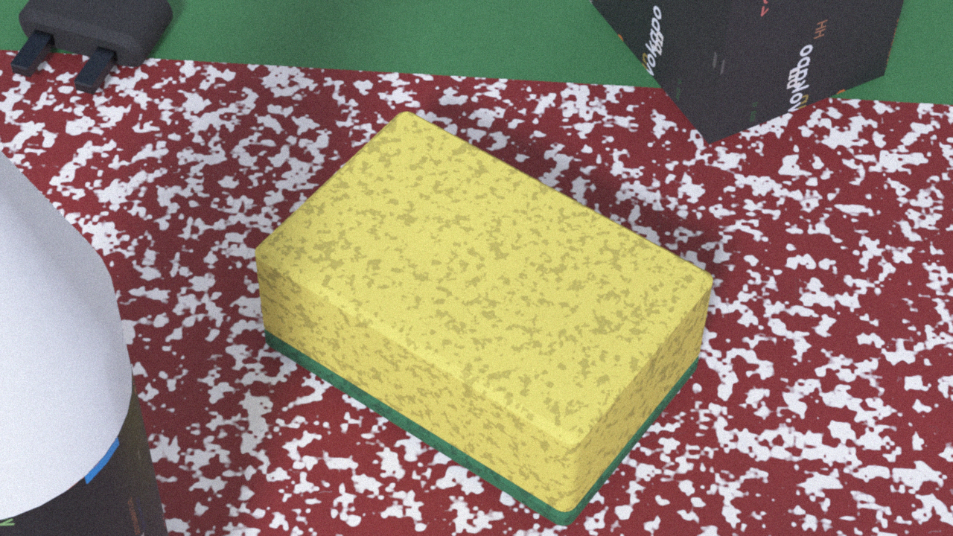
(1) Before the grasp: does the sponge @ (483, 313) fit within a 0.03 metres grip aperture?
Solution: no
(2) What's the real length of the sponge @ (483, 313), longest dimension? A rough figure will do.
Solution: 0.11 metres
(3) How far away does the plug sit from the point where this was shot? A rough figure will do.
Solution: 0.57 metres
